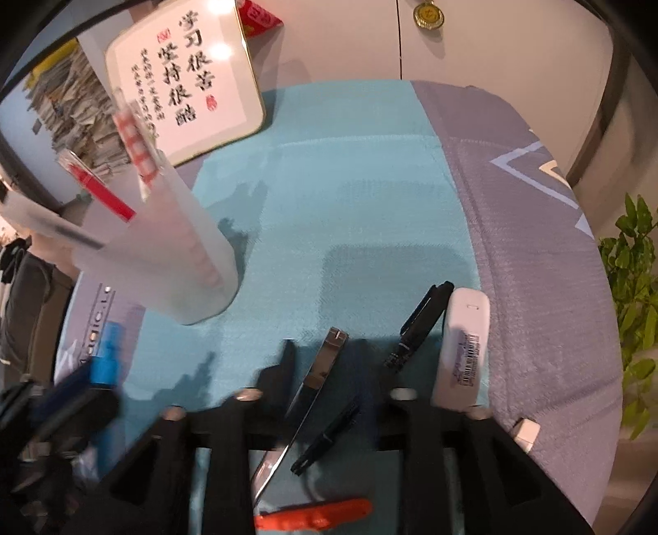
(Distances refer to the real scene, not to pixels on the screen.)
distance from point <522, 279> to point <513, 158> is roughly 0.14 m
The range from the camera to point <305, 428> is 0.12 m.
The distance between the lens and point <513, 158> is 0.18 m.
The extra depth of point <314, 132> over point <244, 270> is 0.06 m.
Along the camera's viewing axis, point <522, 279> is 0.14 m out.
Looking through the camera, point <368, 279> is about 0.16 m away.
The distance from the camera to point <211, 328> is 0.16 m.
